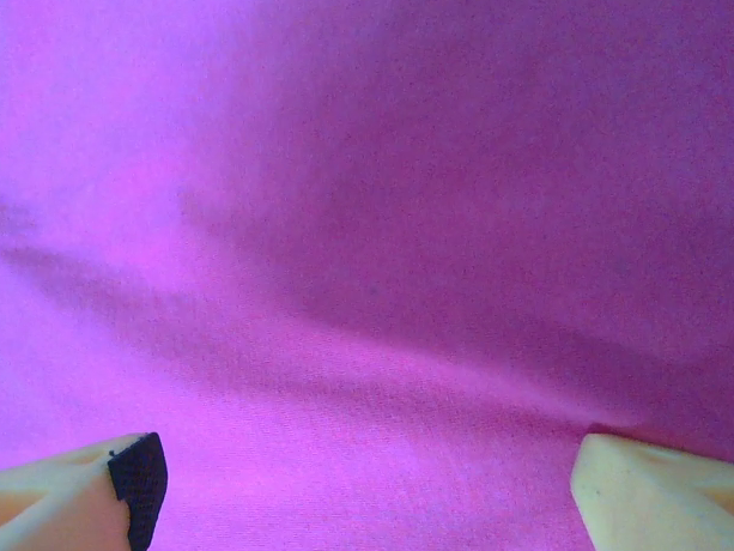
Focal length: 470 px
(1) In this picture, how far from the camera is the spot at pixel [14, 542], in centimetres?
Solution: 5.8 centimetres
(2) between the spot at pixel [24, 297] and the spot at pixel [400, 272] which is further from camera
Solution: the spot at pixel [24, 297]
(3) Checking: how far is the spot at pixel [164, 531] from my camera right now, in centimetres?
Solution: 15.5 centimetres
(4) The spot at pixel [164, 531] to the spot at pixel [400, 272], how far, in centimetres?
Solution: 12.3 centimetres
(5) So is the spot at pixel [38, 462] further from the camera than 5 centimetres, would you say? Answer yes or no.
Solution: yes
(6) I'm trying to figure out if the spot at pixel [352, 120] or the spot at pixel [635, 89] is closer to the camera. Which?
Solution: the spot at pixel [635, 89]
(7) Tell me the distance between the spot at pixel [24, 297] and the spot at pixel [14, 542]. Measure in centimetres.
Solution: 15.2 centimetres
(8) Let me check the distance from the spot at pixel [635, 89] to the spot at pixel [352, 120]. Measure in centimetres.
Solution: 5.8 centimetres
